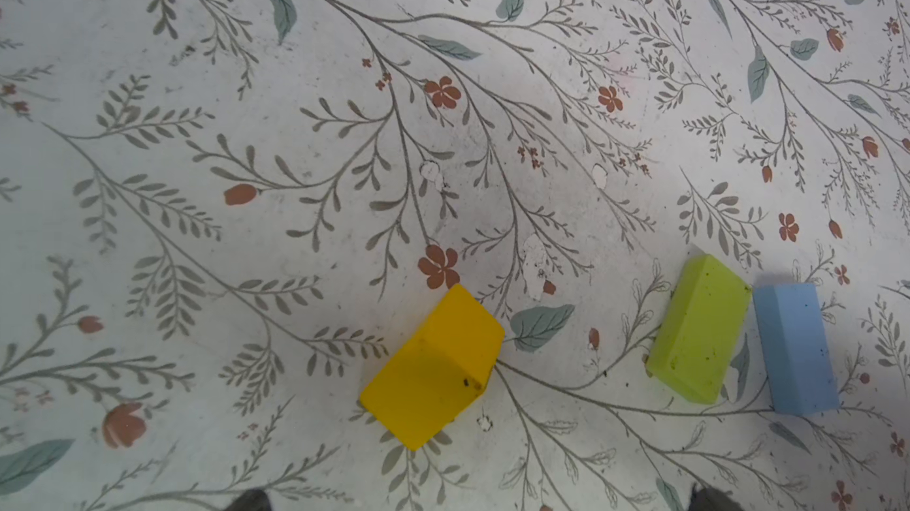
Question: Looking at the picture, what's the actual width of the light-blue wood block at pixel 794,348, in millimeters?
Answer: ~33 millimeters

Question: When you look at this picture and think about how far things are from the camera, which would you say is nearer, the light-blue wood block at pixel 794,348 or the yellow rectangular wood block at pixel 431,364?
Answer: the yellow rectangular wood block

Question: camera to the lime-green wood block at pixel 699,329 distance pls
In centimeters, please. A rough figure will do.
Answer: ~20 centimeters

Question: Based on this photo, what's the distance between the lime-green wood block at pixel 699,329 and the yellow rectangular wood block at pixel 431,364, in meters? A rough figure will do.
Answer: ~0.13 meters

